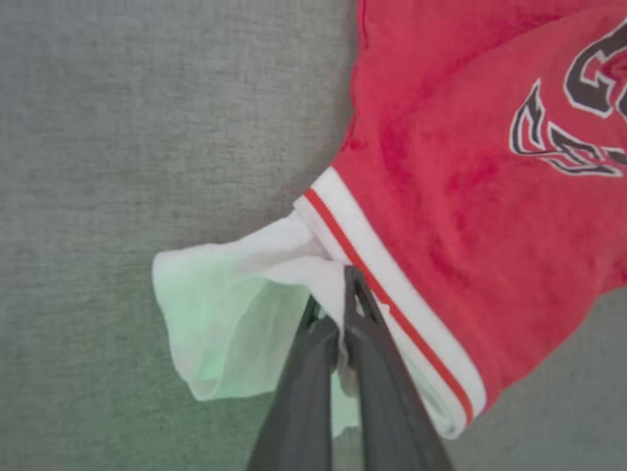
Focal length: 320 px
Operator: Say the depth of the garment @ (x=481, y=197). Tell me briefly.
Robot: In this image, the depth of the garment @ (x=481, y=197) is roughly 11.9 centimeters.
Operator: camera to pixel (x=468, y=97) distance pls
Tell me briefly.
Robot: Along the camera's viewing axis, pixel (x=468, y=97) is 12.0 centimeters out.
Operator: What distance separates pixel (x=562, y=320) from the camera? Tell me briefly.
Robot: Pixel (x=562, y=320) has a depth from the camera of 10.9 centimeters.
